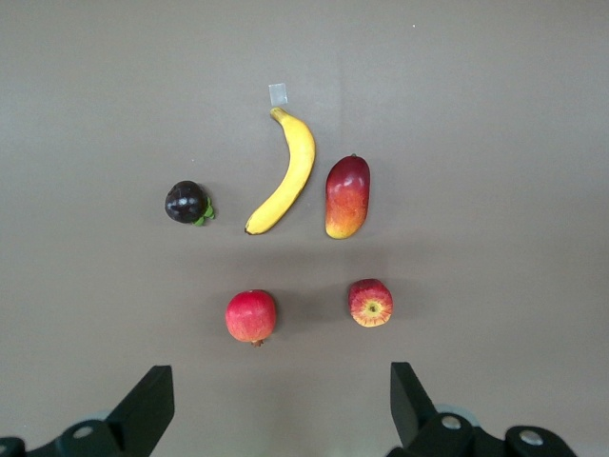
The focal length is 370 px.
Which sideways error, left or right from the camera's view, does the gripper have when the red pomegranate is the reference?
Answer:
right
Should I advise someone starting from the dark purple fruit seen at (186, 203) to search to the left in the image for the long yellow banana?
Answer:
no
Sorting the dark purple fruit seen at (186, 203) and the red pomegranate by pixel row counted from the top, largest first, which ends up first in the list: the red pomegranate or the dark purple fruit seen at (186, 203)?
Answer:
the red pomegranate
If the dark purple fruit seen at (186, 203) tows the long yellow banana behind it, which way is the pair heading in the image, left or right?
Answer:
left
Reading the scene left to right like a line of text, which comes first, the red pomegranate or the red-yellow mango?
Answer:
the red pomegranate
